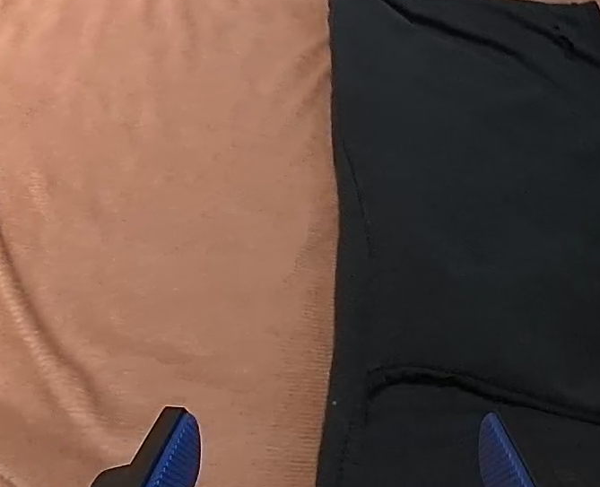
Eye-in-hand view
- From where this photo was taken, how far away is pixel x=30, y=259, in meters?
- Roughly 0.196 m from the viewpoint.
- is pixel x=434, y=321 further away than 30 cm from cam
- No
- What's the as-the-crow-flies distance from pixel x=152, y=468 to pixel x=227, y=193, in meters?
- It's about 0.154 m.
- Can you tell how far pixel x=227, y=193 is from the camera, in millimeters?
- Around 233 mm.
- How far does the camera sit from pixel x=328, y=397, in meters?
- Estimated at 0.185 m.
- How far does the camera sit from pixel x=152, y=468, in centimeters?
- 9.1 cm or so.
